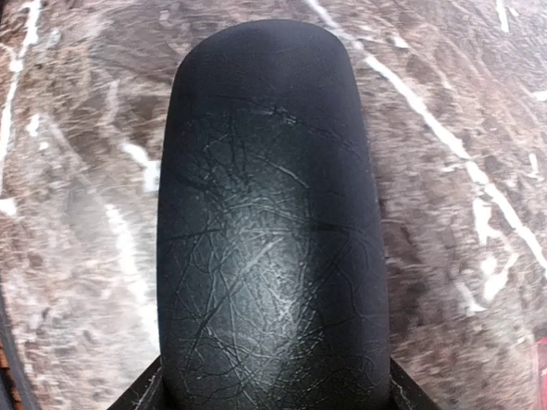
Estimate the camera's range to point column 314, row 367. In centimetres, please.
~6.2 cm.
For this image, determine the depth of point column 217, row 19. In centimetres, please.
~13.9 cm.
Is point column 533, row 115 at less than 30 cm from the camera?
Yes.
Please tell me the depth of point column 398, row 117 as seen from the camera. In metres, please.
~0.128 m.
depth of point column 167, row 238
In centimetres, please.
~7.7 cm.
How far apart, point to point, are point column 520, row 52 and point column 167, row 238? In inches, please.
~9.3 in.
